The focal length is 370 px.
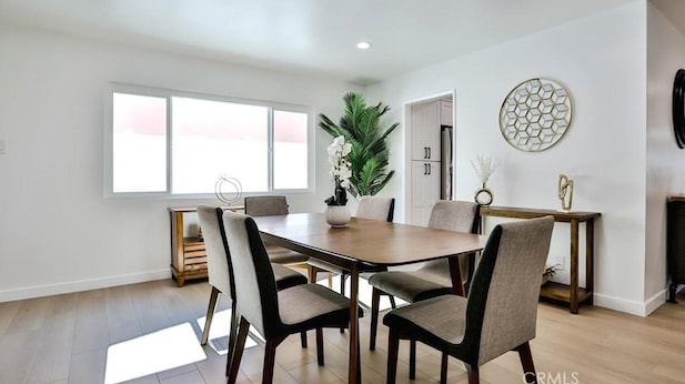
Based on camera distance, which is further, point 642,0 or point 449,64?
point 449,64

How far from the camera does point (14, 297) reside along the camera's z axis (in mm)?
3243

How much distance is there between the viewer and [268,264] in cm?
149

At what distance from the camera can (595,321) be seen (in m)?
2.69

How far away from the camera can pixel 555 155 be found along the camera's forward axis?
3236mm

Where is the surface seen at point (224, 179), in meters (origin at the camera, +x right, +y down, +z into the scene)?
(-1.34, -0.15, 4.29)

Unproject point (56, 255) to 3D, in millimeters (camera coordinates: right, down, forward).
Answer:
(-2587, 576, 3427)

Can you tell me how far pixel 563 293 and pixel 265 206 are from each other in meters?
2.51

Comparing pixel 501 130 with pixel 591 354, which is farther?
pixel 501 130

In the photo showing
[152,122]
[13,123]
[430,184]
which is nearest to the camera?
[13,123]

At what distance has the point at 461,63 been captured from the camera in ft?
13.1

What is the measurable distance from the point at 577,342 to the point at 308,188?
3.33 metres

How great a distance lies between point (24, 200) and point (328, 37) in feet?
9.93

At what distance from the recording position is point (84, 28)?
3237 millimetres

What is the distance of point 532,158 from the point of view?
11.1ft

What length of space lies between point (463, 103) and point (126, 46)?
11.3 ft

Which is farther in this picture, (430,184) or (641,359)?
(430,184)

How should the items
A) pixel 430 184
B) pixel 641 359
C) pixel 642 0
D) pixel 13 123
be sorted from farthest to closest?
pixel 430 184, pixel 13 123, pixel 642 0, pixel 641 359

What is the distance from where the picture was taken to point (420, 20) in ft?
10.0

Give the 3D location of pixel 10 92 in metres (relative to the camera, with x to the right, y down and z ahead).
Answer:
(-2.83, -0.85, 3.23)

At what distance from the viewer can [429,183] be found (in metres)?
5.10

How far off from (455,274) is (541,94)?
2217 millimetres

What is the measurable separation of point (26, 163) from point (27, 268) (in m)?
0.91
